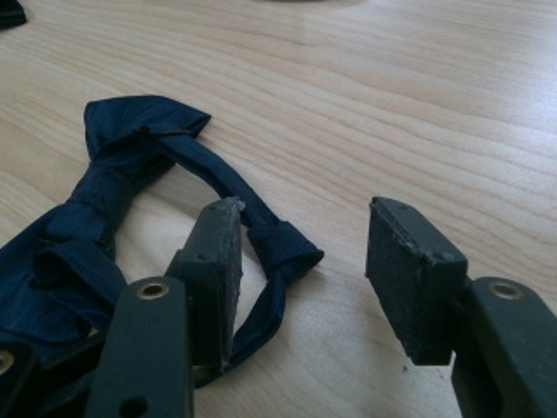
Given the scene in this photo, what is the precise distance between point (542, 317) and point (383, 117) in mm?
116

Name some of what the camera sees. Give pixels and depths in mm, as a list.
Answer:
- small knot (286, 242): 103 mm

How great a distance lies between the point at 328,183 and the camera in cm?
14.4

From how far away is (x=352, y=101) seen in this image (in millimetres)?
169

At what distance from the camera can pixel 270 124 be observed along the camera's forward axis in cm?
16.6

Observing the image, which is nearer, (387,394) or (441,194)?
(387,394)

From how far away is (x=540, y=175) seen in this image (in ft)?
0.449

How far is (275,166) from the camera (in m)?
0.152

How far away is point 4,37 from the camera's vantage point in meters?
0.240

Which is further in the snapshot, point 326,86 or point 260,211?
point 326,86

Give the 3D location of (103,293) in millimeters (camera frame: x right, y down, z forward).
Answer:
(-43, 21, 93)

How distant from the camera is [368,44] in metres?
0.193

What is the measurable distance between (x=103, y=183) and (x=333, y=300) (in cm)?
8.4

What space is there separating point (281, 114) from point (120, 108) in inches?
2.78

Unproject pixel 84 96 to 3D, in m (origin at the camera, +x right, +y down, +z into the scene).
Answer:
(-0.100, -0.058, 0.193)

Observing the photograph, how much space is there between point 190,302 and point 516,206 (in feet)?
0.382

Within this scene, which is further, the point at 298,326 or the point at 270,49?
the point at 270,49

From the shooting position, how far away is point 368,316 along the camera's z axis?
11.4cm
